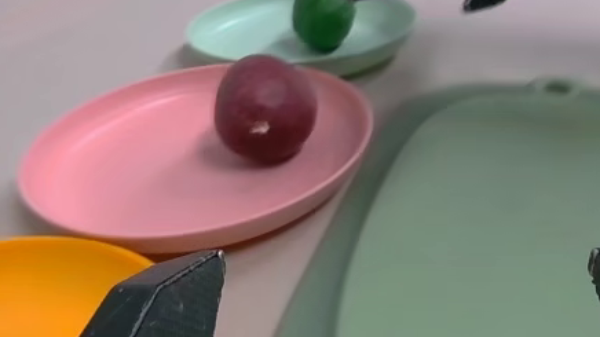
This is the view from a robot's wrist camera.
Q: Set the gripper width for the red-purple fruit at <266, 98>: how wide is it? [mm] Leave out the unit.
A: 58
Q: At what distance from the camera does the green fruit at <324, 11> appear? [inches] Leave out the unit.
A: 17.1
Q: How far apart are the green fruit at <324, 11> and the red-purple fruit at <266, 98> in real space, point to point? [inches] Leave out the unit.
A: 6.7
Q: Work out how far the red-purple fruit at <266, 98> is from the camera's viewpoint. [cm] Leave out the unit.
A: 30.2
